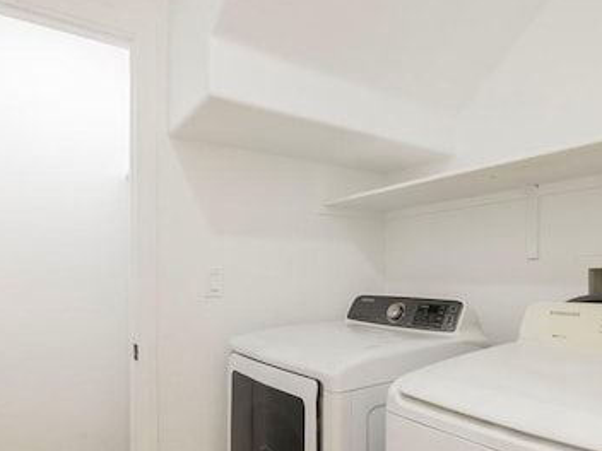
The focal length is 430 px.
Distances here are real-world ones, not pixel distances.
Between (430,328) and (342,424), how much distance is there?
57cm

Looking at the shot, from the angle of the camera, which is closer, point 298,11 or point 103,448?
point 298,11

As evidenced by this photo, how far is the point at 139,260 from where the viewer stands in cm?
172

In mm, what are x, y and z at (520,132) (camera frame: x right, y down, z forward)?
(905, -371, 1706)

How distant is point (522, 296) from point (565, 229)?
1.01 feet

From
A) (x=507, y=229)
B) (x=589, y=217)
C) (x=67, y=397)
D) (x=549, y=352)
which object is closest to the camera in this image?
(x=549, y=352)

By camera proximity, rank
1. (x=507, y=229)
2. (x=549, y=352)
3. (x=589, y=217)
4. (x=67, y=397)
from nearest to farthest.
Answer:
(x=549, y=352), (x=589, y=217), (x=507, y=229), (x=67, y=397)

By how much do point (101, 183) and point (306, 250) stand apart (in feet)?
4.01

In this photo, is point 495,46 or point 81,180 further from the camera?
point 81,180

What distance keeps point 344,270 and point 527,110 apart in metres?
1.09

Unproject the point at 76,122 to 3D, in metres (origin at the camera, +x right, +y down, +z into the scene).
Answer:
(-1.15, -0.52, 2.48)

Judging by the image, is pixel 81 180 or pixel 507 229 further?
pixel 81 180

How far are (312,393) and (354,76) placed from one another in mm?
1174

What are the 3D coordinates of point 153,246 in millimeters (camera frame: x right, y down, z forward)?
(-561, 98, 1747)

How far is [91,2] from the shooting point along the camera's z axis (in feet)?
5.81

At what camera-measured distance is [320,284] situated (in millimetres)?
2105

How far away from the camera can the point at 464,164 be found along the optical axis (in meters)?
1.93

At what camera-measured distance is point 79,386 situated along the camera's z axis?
2.36 metres

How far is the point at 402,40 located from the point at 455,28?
8.4 inches

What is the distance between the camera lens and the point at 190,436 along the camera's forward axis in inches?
69.2

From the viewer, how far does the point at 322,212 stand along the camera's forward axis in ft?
7.07

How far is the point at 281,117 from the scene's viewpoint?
1565 millimetres

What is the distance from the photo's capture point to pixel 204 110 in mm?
1541
